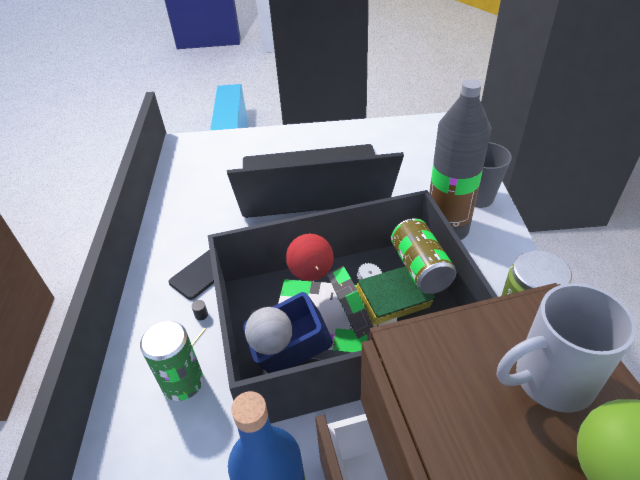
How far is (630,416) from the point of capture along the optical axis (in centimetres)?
37.7

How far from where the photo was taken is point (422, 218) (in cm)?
96.0

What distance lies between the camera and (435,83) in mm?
3090

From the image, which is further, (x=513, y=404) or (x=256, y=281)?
(x=256, y=281)

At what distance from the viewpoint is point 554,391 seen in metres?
0.442

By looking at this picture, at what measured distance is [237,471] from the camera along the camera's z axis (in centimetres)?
49.9

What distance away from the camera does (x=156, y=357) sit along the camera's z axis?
27.52 inches

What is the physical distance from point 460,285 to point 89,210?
2.028 meters

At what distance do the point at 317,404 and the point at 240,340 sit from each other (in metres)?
0.183

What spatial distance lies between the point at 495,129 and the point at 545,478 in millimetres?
1826

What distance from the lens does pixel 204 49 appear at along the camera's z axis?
359.3cm

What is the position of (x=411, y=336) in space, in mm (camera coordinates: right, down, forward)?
(94, 99, 523)

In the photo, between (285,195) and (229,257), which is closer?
(229,257)

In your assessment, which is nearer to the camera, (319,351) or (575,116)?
(319,351)

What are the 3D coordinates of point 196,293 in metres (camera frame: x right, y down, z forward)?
(-0.224, 0.097, 0.925)

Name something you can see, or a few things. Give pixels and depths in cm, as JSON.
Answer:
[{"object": "sponge", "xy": [392, 295], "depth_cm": 82.7}, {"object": "bottle", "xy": [460, 157], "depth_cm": 86.0}]

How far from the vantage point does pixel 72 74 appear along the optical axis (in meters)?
3.410

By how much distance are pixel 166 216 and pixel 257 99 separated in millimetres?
2113
